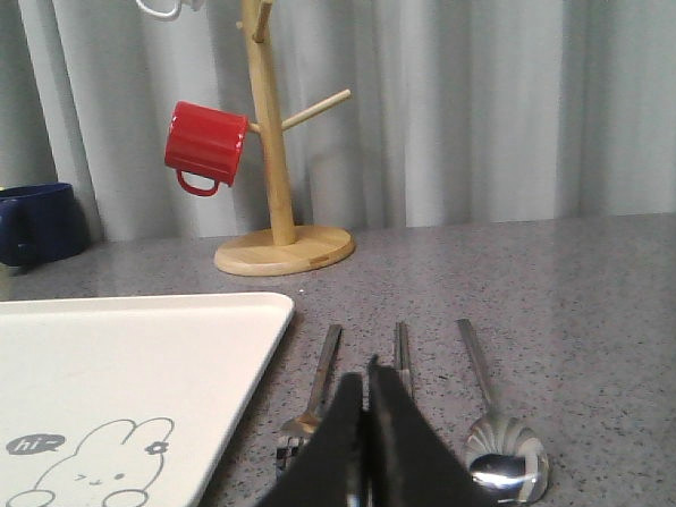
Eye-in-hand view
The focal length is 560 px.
1. If the fork at (320, 368) shifted slightly left in the frame, would the horizontal distance between the fork at (320, 368) and the spoon at (499, 444) shrink?
No
2. Which of the chopsticks at (399, 346) or the spoon at (499, 444) could the wrist camera touch with a shorter straight move?
The spoon
3. To put the spoon at (499, 444) dead centre, is aiming the camera a bit more to the left the correct fix?
No
4. If they were exactly equal in size, which would fill less of the frame: the chopsticks at (399, 346) or the spoon at (499, 444)?
The chopsticks
